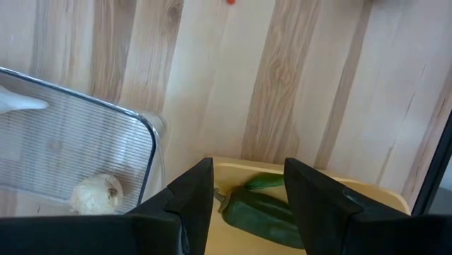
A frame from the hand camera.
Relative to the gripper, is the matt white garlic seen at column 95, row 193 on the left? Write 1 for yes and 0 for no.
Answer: 1
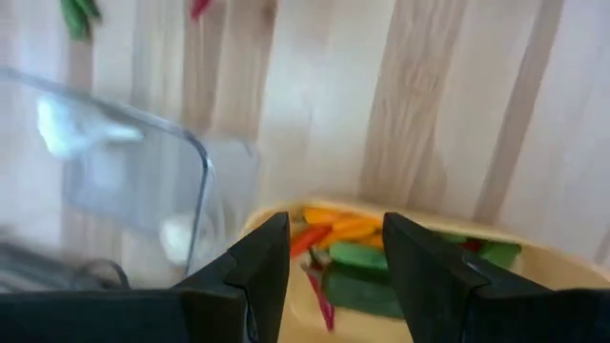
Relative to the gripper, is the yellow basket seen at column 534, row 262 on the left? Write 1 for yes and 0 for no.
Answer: 0
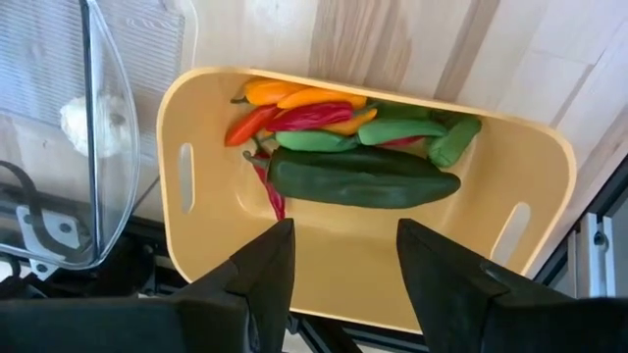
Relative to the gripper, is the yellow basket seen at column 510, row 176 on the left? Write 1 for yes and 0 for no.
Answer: 0
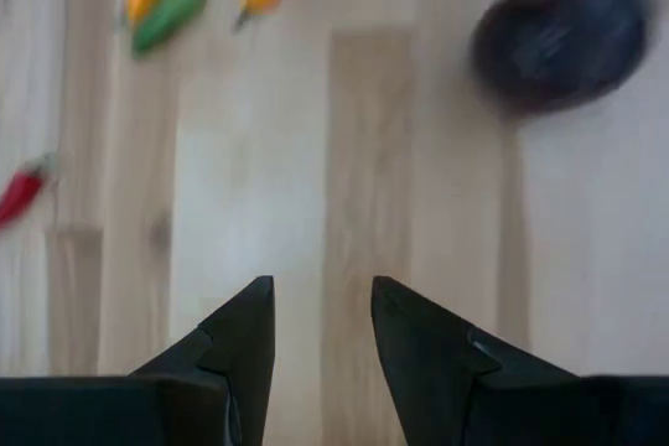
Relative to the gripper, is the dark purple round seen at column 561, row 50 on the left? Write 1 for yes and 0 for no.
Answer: 0
